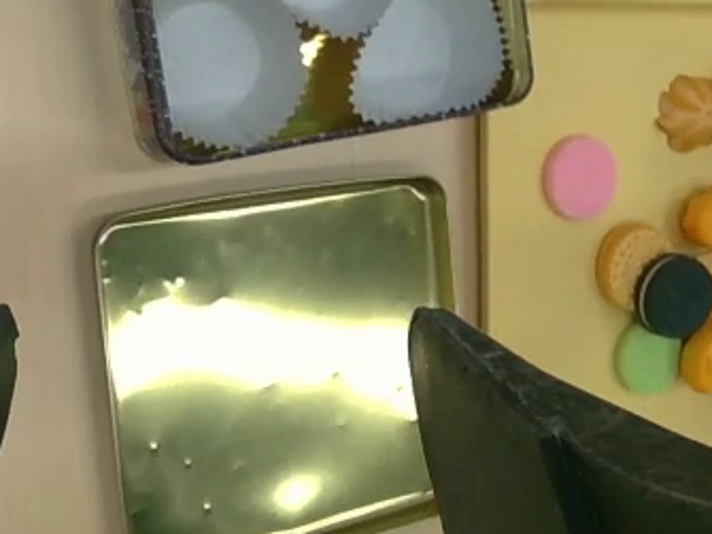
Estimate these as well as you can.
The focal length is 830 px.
With y measured downward from the top of the image, whose center has the higher y number, the black cookie at (674, 292) or the pink cookie at (581, 164)?

the black cookie

Using screen coordinates where y increases downward, is the dy needed to move a cursor from the pink cookie at (581, 164) to the black cookie at (674, 292) negative or positive?

positive

